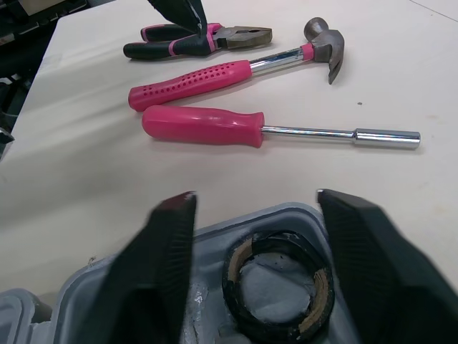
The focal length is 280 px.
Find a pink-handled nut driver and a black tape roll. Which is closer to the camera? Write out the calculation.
Pink-handled nut driver: at (325, 46), depth ~ 22.9 cm
Black tape roll: at (298, 330), depth ~ 10.0 cm
Comparison: 10.0 < 22.9
Closer to the camera: black tape roll
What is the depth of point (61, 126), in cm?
27.0
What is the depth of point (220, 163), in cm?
19.8
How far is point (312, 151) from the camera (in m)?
0.188
